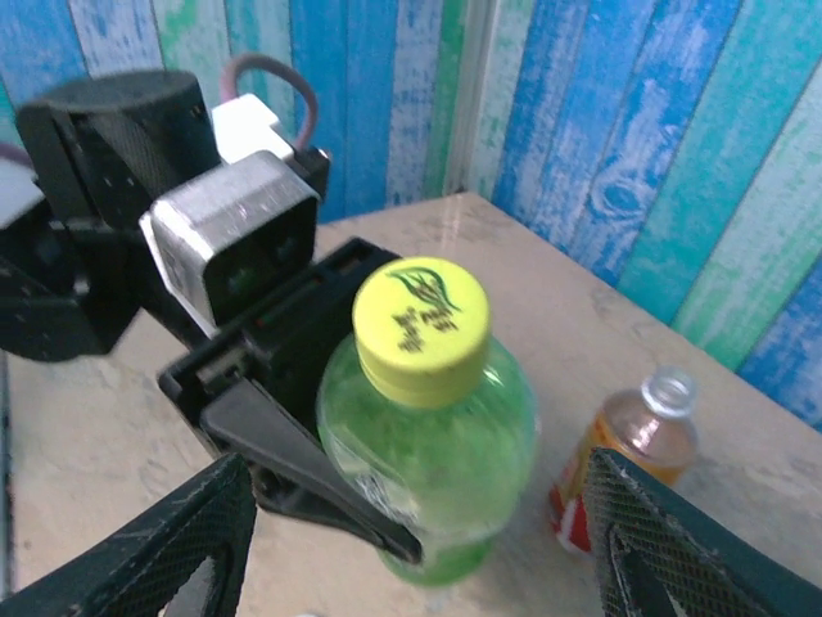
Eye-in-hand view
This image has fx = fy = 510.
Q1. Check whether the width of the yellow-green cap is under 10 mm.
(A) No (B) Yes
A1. A

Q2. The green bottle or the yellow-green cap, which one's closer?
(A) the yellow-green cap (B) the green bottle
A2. A

